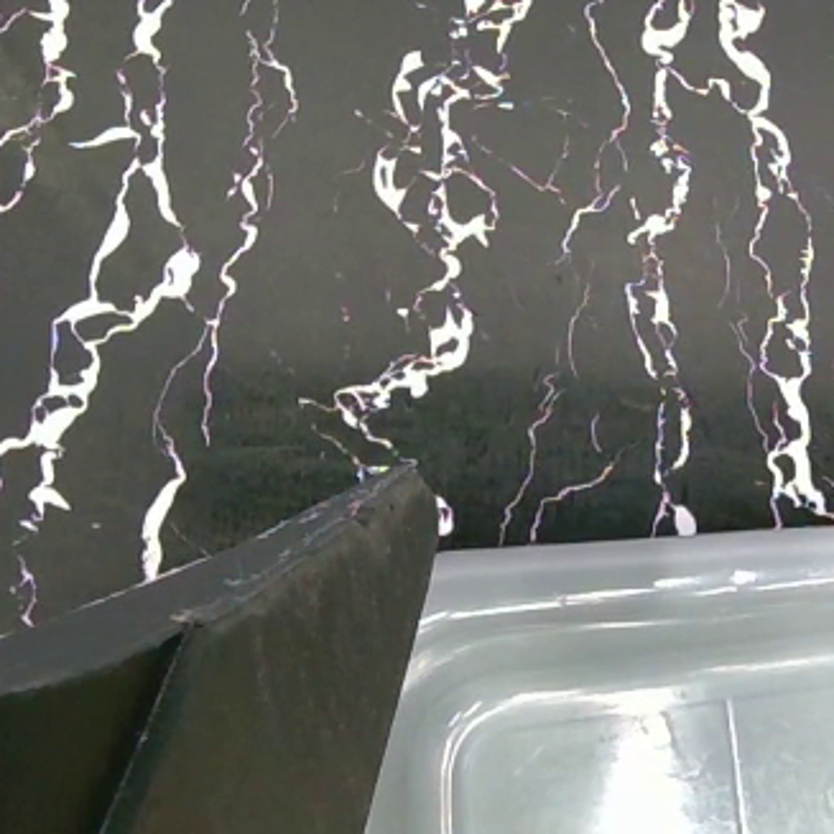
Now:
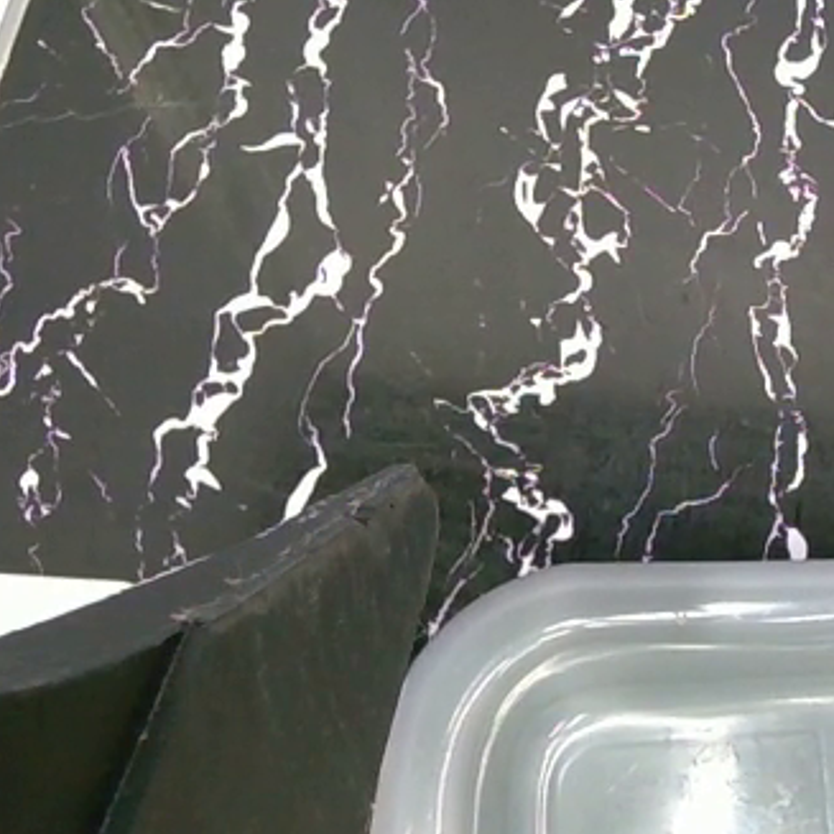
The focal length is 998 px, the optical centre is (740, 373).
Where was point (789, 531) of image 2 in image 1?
[676, 509]
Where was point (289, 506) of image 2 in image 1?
[147, 520]
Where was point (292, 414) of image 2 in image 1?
[144, 425]
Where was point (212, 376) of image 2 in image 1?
[53, 390]
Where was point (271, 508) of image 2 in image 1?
[128, 525]
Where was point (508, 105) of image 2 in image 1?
[362, 87]
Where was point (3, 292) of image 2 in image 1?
out of view
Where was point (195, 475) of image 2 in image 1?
[40, 496]
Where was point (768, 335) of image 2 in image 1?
[647, 312]
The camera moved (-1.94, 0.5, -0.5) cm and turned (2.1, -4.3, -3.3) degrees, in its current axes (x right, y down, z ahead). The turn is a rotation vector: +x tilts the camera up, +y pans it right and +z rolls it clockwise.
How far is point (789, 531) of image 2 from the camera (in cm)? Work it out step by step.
Match in image 1: (676, 509)
Lens distortion: small
With the camera's turn undone = (676, 509) rotated by (-2.1, 4.3, 3.3) degrees = (742, 544)
Shift in x = 742 − 789 = -47 px
Pixels from centre = 742 − 740 = 2 px
Depth = (focal length × move right − pixels from centre × move ahead) / shift = (998 × (-1.94) − 2 × (-0.5)) / (-47) = (-1936.12 − (-1)) / (-47) = -1935.12 / (-47) = 41.2 cm
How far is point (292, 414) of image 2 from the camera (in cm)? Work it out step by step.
Match in image 1: (144, 425)
Lens distortion: small
With the camera's turn undone = (144, 425) rotated by (-2.1, 4.3, 3.3) degrees = (237, 428)
Shift in x = 237 − 292 = -55 px
Pixels from centre = 237 − 740 = -503 px
Depth = (focal length × move right − pixels from centre × move ahead) / shift = (998 × (-1.94) − (-503) × (-0.5)) / (-55) = (-1936.12 − 251.5) / (-55) = -2187.62 / (-55) = 39.8 cm
